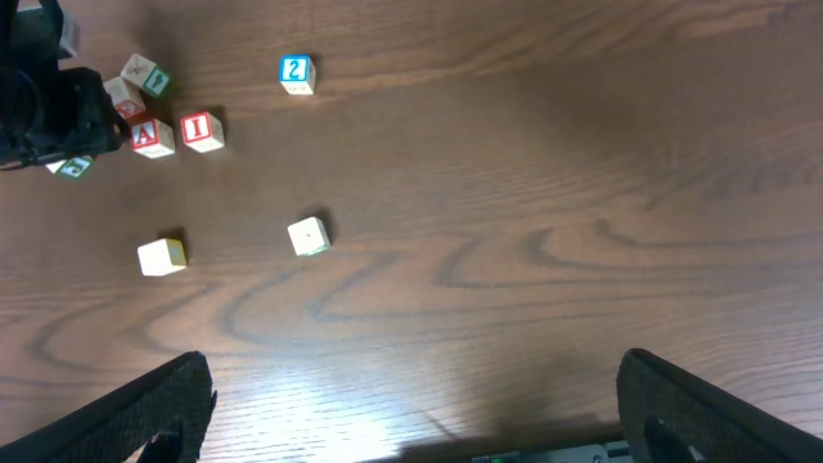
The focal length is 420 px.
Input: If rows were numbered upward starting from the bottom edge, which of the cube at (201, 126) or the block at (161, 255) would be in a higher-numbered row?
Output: the cube
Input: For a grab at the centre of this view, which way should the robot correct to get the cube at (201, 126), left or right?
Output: left
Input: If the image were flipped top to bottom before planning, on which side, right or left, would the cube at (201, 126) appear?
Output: left
